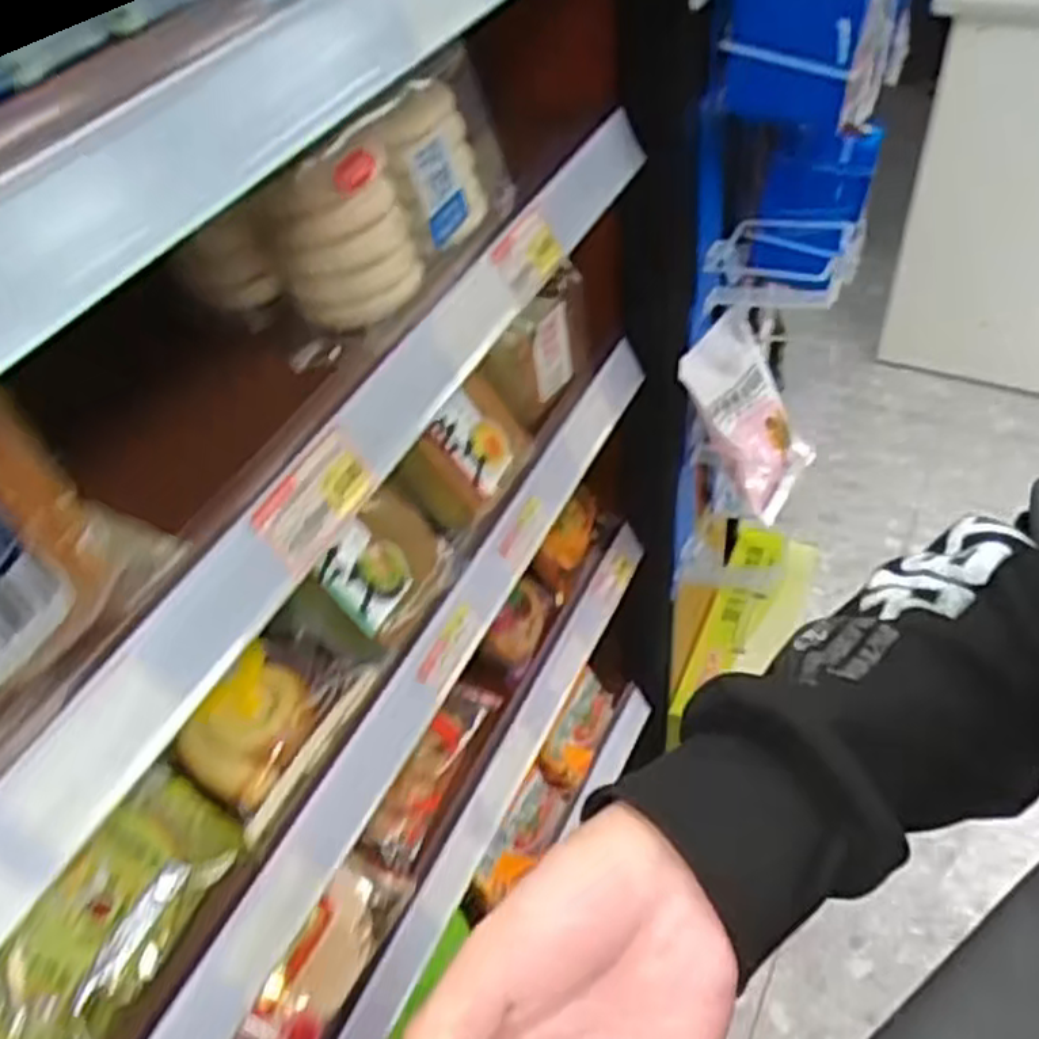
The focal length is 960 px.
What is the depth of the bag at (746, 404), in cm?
87.0
